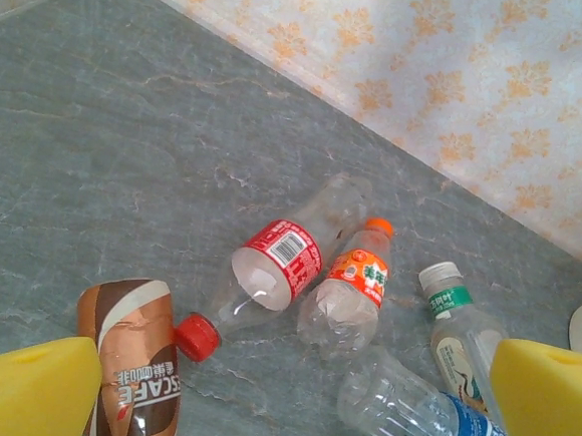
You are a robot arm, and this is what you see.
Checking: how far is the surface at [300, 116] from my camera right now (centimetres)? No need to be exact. approx. 52 cm
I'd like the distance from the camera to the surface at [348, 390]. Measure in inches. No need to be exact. approx. 12 in
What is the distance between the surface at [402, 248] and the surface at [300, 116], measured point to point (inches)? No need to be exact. approx. 8 in
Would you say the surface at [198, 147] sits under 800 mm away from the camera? yes
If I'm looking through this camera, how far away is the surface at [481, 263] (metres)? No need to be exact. approx. 0.51 m
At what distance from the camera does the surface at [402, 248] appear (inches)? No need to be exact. approx. 18 in
